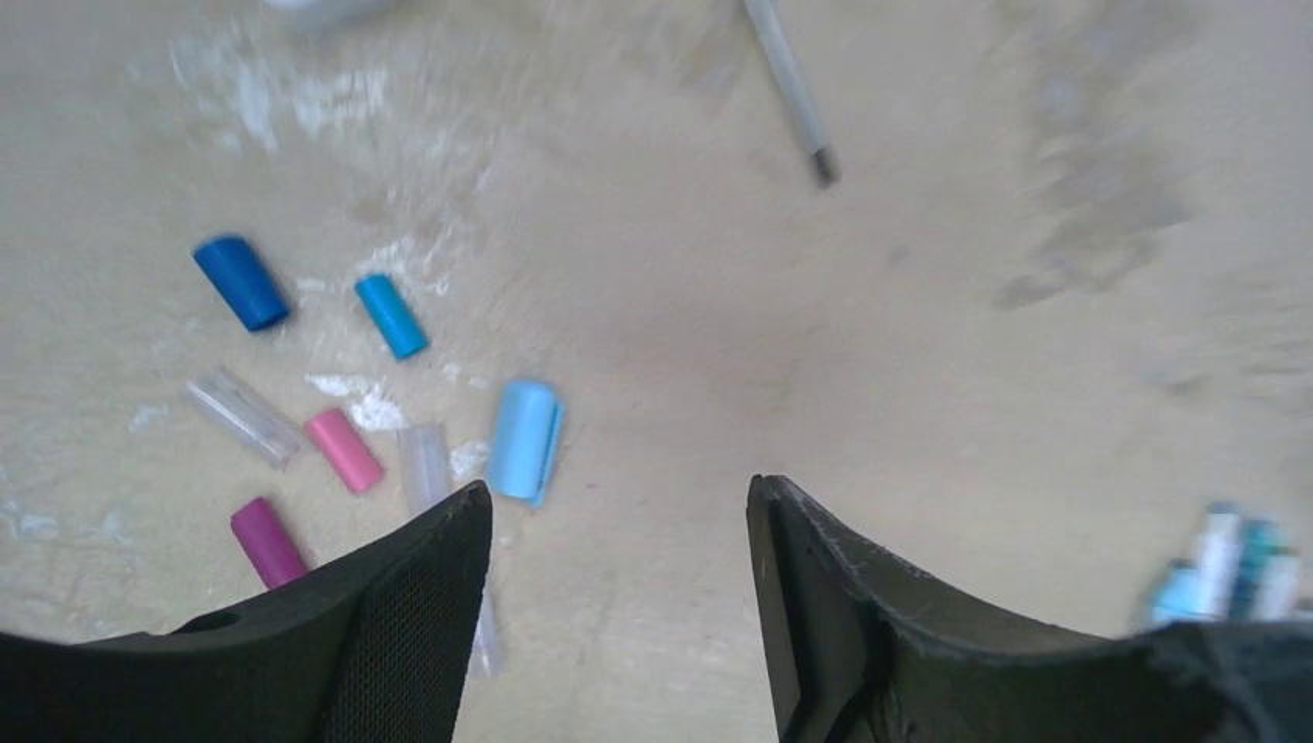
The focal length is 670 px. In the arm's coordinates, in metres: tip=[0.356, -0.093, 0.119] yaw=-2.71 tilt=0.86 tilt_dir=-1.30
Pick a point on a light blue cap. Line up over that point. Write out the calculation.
Light blue cap: pixel (531, 410)
Spot straight below the gripper: (588, 440)
Gap right in the image ≈ -0.021 m
Gap up in the image ≈ 0.013 m
Image right, in the arm's axes = (cos(yaw), sin(yaw)) = (cos(-2.71), sin(-2.71)) = (-0.908, -0.418)
Image up, in the arm's axes = (-sin(yaw), cos(yaw)) = (0.418, -0.908)
Move = gap right · image right + gap up · image up = -0.021 · (-0.908, -0.418) + 0.013 · (0.418, -0.908) = (0.025, -0.003) m
Goal = tip + move = (0.356, -0.093) + (0.025, -0.003) = (0.381, -0.096) m
Distance to move = √(0.025² + (-0.003)²) = 0.025 m
Lined up before moving (within 0.02 m)? 0.025 ≥ 0.02, so no
